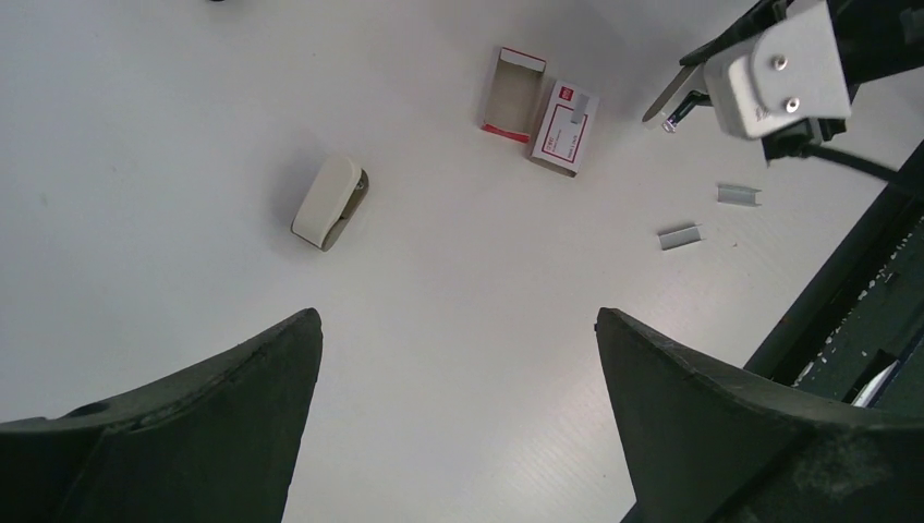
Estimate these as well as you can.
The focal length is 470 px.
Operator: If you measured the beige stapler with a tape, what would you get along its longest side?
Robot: It's 62 millimeters long.
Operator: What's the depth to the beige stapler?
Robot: 304 millimeters, roughly.
